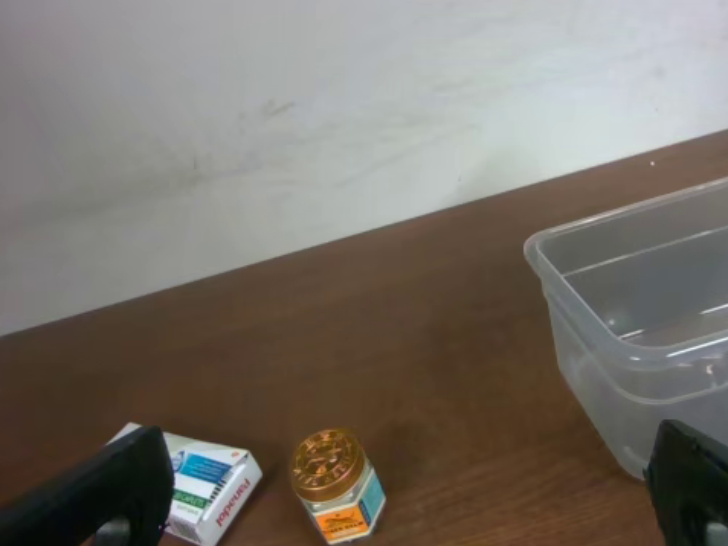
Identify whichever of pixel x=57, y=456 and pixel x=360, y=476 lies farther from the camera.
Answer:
It would be pixel x=57, y=456.
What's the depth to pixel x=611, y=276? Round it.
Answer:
Somewhere near 0.31m.
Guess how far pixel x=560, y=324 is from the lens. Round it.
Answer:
The depth is 0.28m.
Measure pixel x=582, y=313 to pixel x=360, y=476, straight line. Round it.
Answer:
Roughly 0.14m.
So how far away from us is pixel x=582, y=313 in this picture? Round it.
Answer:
0.23m.
